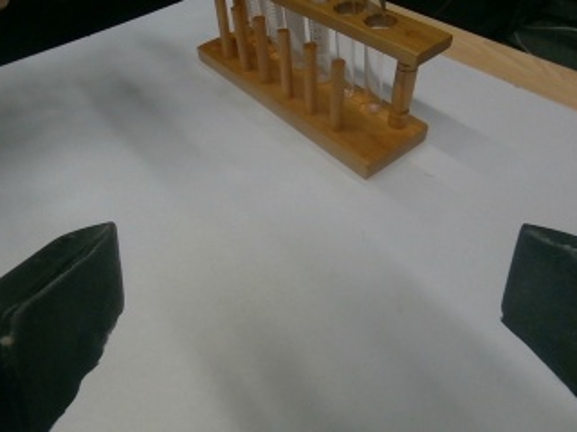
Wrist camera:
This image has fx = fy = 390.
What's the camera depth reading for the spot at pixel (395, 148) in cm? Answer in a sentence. From where the picture was taken, the spot at pixel (395, 148) is about 29.1 centimeters away.
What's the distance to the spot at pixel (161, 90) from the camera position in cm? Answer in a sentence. The spot at pixel (161, 90) appears at a camera distance of 37.9 centimeters.
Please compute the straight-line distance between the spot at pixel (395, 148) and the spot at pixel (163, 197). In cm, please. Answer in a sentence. The estimated distance from the spot at pixel (163, 197) to the spot at pixel (395, 148) is 17.6 centimeters.
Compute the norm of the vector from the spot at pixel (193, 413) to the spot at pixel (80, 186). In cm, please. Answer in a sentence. Going straight from the spot at pixel (193, 413) to the spot at pixel (80, 186) covers 20.0 centimeters.
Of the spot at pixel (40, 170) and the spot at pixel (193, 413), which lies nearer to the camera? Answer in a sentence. Of the spot at pixel (40, 170) and the spot at pixel (193, 413), the lower depth value goes to the spot at pixel (193, 413).
